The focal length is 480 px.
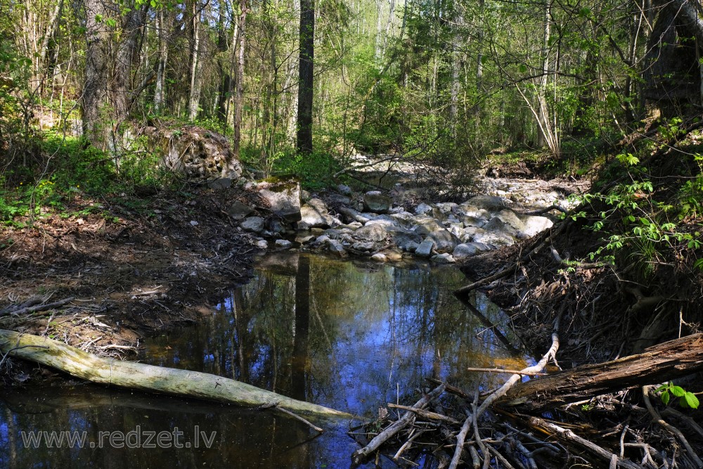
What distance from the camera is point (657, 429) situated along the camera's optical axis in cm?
318

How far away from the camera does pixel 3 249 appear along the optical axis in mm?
5586

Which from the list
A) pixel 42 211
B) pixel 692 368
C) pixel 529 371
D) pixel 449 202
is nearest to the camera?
pixel 692 368

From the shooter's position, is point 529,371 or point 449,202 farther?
point 449,202

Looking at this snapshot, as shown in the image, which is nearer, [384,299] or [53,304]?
[53,304]

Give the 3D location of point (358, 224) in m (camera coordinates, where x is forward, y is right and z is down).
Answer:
(10.41, 0.16, -0.21)

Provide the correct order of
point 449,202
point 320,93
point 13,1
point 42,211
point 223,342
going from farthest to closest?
1. point 320,93
2. point 449,202
3. point 13,1
4. point 42,211
5. point 223,342

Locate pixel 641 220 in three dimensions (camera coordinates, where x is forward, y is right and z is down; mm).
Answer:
(3934, 2374, -115)

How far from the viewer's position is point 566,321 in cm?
511

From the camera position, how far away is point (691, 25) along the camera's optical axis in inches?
189

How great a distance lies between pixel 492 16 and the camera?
39.3 feet

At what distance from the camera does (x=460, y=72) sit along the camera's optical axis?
19.2 m

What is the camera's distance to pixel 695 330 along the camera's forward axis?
3.43 meters

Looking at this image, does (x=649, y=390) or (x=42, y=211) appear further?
(x=42, y=211)

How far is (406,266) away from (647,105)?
169 inches

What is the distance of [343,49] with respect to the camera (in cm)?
1477

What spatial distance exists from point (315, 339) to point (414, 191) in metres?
8.88

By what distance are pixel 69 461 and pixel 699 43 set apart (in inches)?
250

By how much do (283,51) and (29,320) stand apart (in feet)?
35.0

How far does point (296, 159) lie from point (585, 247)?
27.7ft

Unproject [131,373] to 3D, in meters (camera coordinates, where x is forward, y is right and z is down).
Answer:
(3.77, -1.72, 1.09)

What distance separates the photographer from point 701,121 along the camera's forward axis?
4434 mm

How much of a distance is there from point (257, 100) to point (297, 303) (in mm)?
7662
